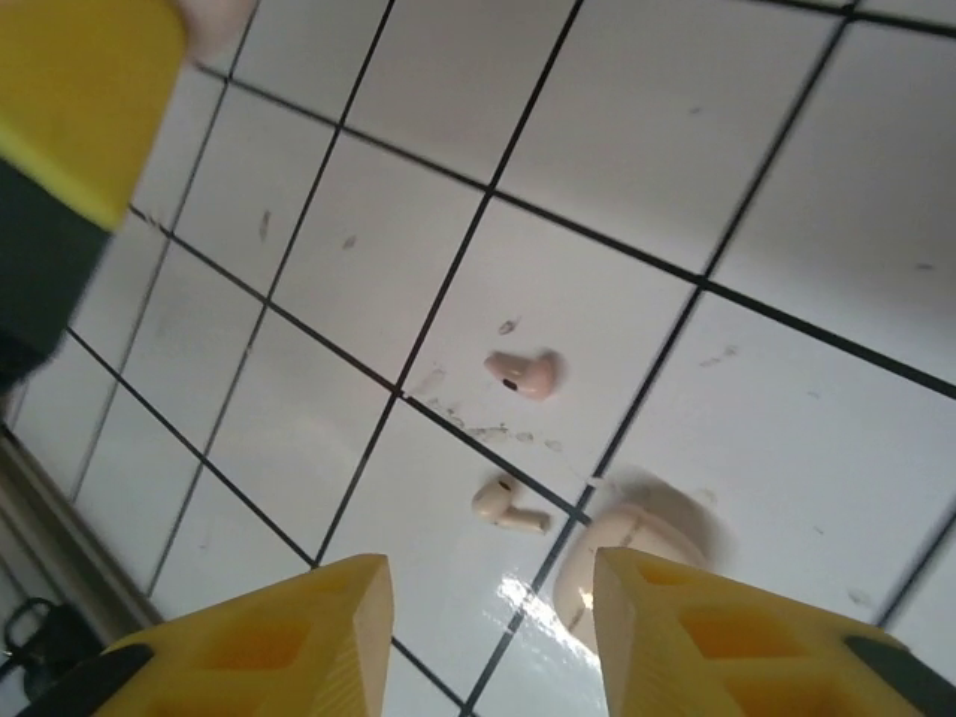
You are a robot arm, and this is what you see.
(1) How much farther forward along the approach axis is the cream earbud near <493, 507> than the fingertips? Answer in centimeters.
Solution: 12.1 centimeters
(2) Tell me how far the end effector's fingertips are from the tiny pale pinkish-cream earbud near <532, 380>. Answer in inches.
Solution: 5.7 inches
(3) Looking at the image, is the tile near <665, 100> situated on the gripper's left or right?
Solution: right
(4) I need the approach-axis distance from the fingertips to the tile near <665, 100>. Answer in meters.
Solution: 0.179 meters
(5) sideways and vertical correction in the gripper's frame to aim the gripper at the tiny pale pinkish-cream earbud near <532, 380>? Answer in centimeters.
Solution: 1.9 centimeters to the right, 3.8 centimeters down
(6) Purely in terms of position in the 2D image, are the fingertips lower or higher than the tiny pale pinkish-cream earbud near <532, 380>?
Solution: lower
